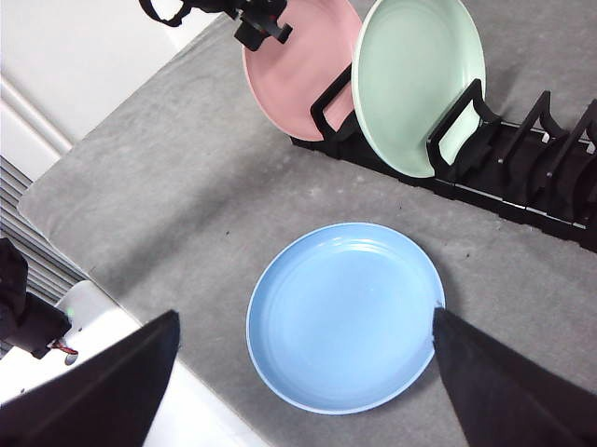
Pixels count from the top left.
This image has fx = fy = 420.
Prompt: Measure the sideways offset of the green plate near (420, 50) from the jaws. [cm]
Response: My estimate is 12.3 cm to the right.

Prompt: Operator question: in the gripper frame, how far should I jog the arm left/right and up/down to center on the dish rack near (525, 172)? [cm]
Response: In the gripper's frame, pointing the fingers straight at the dish rack near (525, 172) calls for a shift of 22.4 cm to the right and 3.7 cm down.

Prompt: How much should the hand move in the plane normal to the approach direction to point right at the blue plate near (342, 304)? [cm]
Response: It's 3.8 cm to the right and 16.4 cm down in the gripper's frame.

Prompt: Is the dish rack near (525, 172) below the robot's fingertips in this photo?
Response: No.

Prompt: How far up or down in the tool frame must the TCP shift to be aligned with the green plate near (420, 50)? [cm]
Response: It's 8.0 cm up.

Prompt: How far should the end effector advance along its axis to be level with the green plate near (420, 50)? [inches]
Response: Roughly 15.2 in.

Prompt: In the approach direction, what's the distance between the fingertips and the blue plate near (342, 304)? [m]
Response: About 0.268 m.

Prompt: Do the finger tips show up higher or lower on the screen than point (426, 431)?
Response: The finger tips are higher in the photo.

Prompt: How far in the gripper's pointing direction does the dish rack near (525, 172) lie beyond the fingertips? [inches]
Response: 12.4 in more.

